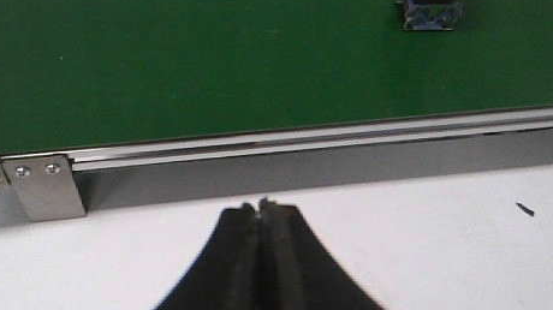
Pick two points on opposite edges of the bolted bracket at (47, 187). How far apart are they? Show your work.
Actual size ≈ 3.3 cm
Edges: (14, 191), (75, 185)
Size in pixels = √((75 - 14)² + (191 - 185)²) = 61 px
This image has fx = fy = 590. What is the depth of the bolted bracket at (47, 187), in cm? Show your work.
Depth = focal length · actual size / size in pixels = 590 · 3.3 / 61 = 31.9 cm
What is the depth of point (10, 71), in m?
0.353
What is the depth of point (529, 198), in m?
0.402
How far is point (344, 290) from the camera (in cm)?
8.3
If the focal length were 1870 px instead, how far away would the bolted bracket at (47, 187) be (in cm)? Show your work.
Depth = focal length · actual size / size in pixels = 1870 · 3.3 / 61 = 101.2 cm
